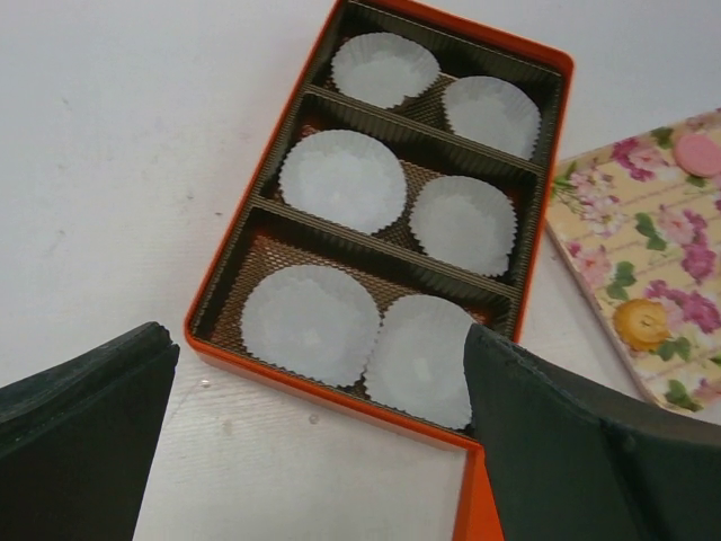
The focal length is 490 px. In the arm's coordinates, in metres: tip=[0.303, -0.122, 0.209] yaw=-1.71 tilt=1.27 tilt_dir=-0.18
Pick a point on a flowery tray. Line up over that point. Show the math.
Flowery tray: pixel (647, 220)
Where the gripper would land: (290, 408)
Error right in the image ≈ 0.294 m
Error up in the image ≈ 0.158 m
Image right, in the arm's axes = (cos(yaw), sin(yaw)) = (cos(-1.71), sin(-1.71)) = (-0.139, -0.990)
Image up, in the arm's axes = (-sin(yaw), cos(yaw)) = (0.990, -0.139)
Move = error right · image right + error up · image up = 0.294 · (-0.139, -0.990) + 0.158 · (0.990, -0.139) = (0.116, -0.313) m
Target = tip + move = (0.303, -0.122) + (0.116, -0.313) = (0.419, -0.435) m
Length of the move = √(0.116² + (-0.313)²) = 0.334 m
Lined up before the move (within 0.02 m)? 0.334 ≥ 0.02, so no
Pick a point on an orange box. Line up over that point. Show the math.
Orange box: pixel (275, 237)
Where the gripper would land: (290, 408)
Error right in the image ≈ -0.017 m
Error up in the image ≈ 0.119 m
Image right, in the arm's axes = (cos(yaw), sin(yaw)) = (cos(-1.71), sin(-1.71)) = (-0.139, -0.990)
Image up, in the arm's axes = (-sin(yaw), cos(yaw)) = (0.990, -0.139)
Move = error right · image right + error up · image up = -0.017 · (-0.139, -0.990) + 0.119 · (0.990, -0.139) = (0.120, 0.000) m
Target = tip + move = (0.303, -0.122) + (0.120, 0.000) = (0.423, -0.122) m
Length of the move = √(0.120² + 0.000²) = 0.120 m
Lined up before the move (within 0.02 m)? 0.120 ≥ 0.02, so no
